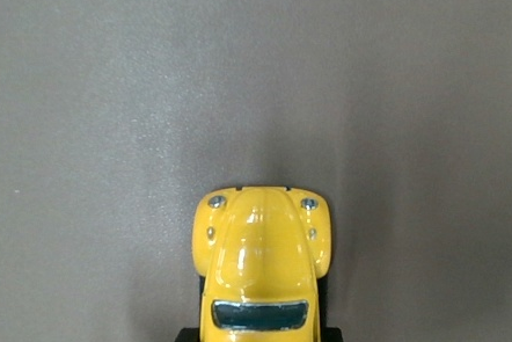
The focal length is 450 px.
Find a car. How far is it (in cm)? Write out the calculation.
Location: (262, 238)
Endpoints: (200, 321), (319, 321)
Size in the image = 319 − 200 = 119 px
Real size ≈ 3.7 cm
Depth = focal length × real size / size in the image = 450 × 3.7 / 119 = 14.0 cm
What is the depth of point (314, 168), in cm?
16.6
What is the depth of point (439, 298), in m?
0.171
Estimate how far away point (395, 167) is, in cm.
16.7
